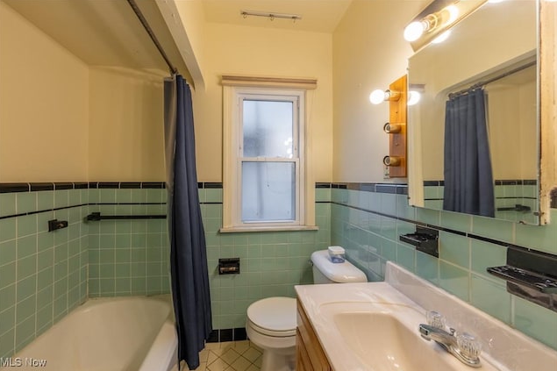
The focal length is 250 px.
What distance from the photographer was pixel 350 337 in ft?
3.09

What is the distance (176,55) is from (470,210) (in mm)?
1992

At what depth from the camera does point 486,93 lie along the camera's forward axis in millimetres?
806

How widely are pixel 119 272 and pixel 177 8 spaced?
1882mm

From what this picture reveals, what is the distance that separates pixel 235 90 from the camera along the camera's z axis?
2034mm

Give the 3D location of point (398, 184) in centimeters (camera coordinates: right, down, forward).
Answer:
(59, 0, 123)

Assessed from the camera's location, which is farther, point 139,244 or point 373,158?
point 139,244

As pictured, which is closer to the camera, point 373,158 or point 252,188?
point 373,158

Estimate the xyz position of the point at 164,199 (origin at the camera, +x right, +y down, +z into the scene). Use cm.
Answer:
(-91, 11, 201)

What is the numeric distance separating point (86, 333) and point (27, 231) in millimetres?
872

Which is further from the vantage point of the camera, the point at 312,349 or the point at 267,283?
the point at 267,283

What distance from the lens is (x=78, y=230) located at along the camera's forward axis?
1832 mm

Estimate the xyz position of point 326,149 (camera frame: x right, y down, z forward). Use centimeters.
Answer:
(41, -30, 214)

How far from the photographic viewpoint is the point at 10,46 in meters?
1.30

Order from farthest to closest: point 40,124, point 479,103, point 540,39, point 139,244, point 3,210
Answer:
point 139,244, point 40,124, point 3,210, point 479,103, point 540,39

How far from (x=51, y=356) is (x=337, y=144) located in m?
2.34

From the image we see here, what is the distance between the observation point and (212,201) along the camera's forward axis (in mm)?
1991

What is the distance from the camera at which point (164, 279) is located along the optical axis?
2.01m

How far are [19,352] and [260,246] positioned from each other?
147 cm

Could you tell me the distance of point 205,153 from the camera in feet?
6.54

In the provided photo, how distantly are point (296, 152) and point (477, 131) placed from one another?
55.3 inches

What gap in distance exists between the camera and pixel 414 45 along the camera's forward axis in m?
1.12

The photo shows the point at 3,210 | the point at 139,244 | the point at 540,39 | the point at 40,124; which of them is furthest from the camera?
the point at 139,244
